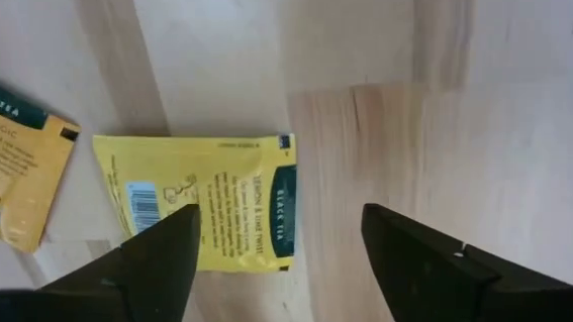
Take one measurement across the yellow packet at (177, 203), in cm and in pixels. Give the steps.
Actual span ~ 7.4 cm
Endpoints: (114, 204), (294, 203)
Span in pixels = sqrt((294 - 114)**2 + (204 - 203)**2) = 180 px
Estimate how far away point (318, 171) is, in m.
0.12
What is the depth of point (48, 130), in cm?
12.5
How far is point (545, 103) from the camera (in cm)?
10.4
